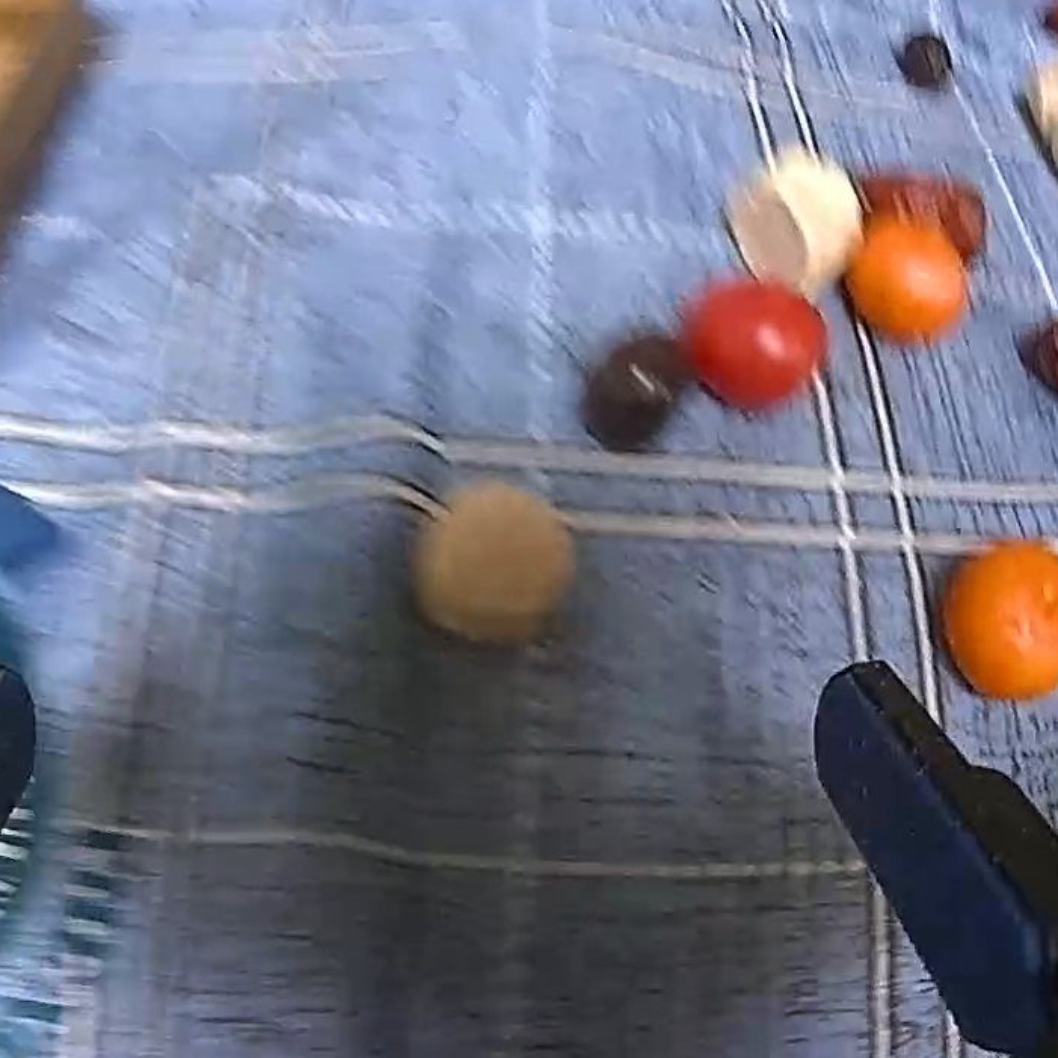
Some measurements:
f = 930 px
To centre the tomato at x=753, y=337 in the photo, should the tomato at x=753, y=337 be slid left or right, as seen from the camera?
Left.
If I pad the canvas so the tomato at x=753, y=337 ends up centred, which side needs no padding, left or right?
Left.
